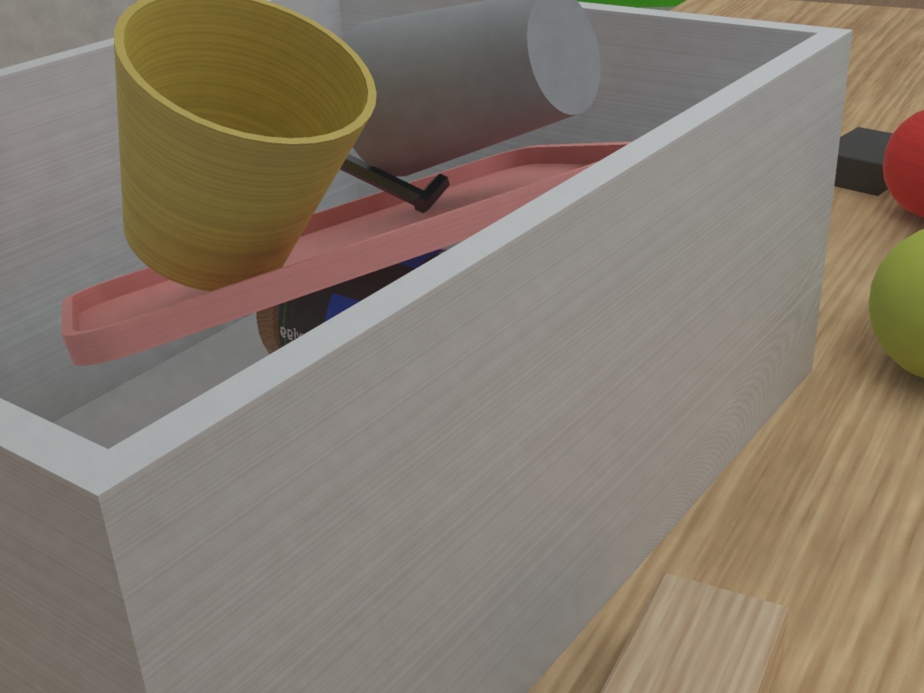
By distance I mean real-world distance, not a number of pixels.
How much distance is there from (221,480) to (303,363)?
0.106 feet

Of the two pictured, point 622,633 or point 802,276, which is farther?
point 802,276

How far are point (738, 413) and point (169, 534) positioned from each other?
32.1 cm

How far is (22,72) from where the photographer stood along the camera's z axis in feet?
1.616

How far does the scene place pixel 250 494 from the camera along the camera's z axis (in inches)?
9.64

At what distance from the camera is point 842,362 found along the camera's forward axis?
0.575 m

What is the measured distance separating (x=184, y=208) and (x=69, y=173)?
17.4 centimetres

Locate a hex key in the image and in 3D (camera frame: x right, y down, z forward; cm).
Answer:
[397,185], at (-2.8, -7.0, 48.8)

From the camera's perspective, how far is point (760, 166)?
1.443ft

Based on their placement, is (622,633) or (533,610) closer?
(533,610)

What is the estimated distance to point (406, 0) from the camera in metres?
0.611

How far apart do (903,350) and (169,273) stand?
33.9cm

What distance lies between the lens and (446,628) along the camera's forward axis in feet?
1.084

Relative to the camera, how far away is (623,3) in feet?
5.207

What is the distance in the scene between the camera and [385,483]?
28.6 centimetres

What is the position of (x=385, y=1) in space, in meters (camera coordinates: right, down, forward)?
(-0.042, -0.190, 0.620)

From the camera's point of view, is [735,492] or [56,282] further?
[56,282]

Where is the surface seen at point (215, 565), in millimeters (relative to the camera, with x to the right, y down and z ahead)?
(-53, 47, 241)
